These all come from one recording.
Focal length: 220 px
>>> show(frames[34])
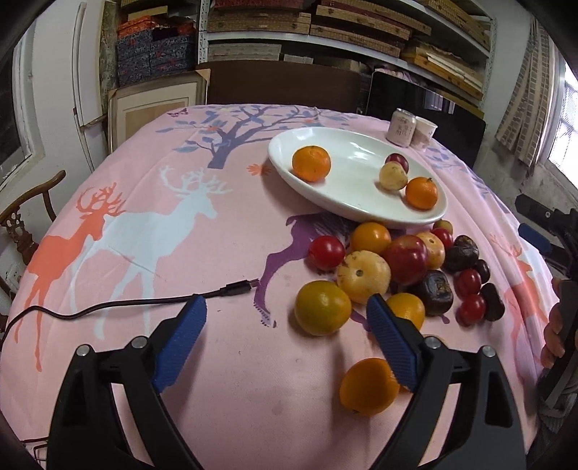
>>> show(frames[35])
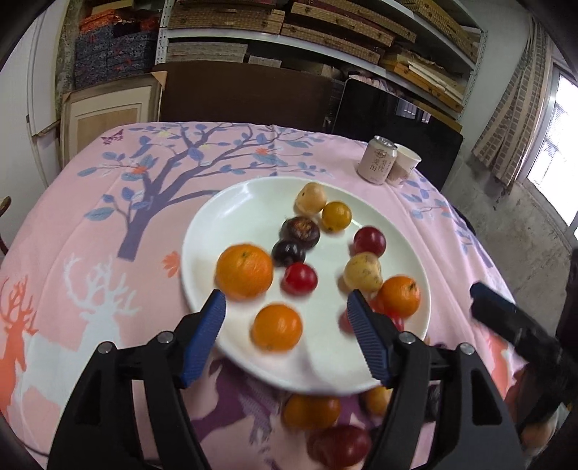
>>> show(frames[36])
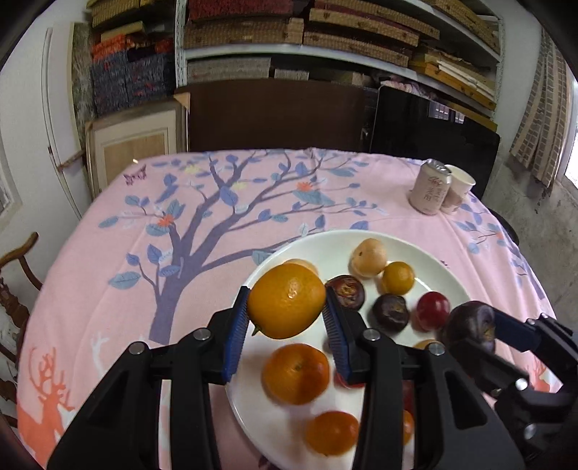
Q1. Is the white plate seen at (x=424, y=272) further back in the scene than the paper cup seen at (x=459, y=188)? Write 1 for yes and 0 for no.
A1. 0

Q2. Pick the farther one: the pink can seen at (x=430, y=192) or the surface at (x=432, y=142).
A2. The surface at (x=432, y=142)

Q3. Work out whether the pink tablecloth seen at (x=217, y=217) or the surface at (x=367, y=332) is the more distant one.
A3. The pink tablecloth seen at (x=217, y=217)

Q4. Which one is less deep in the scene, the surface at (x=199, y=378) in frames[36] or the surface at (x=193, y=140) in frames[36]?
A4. The surface at (x=199, y=378) in frames[36]

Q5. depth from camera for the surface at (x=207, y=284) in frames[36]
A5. 221 mm

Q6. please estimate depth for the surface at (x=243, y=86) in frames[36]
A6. 814 mm

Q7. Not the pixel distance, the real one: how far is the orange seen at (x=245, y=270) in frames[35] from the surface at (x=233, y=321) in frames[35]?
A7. 45 mm

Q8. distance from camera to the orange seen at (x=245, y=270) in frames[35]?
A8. 163 mm

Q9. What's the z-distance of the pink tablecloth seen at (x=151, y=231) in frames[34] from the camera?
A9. 189 mm

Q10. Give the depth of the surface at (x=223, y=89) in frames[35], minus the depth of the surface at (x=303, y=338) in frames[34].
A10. 705 mm

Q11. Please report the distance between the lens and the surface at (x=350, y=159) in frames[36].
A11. 468 mm

